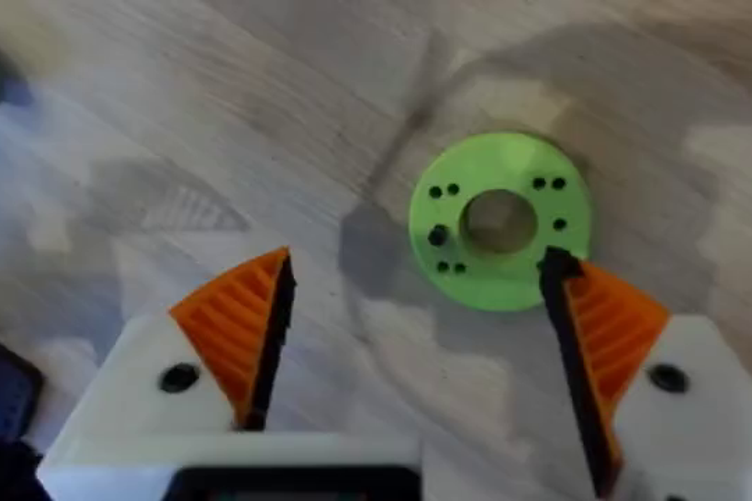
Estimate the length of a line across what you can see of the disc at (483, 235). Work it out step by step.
Real size ≈ 8.8 cm
Edge pixels: (436, 283), (565, 154)
Size in the image = √((565 − 436)² + (283 − 154)²) = 182 px
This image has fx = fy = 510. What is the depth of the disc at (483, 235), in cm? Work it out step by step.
Depth = focal length × real size ÷ size in the image = 510 × 8.8 ÷ 182 = 24.7 cm
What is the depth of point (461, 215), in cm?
25.0
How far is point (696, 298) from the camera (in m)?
0.25
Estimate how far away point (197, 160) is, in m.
0.29
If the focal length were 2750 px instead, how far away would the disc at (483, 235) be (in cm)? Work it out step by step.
Depth = focal length × real size ÷ size in the image = 2750 × 8.8 ÷ 182 = 133.0 cm
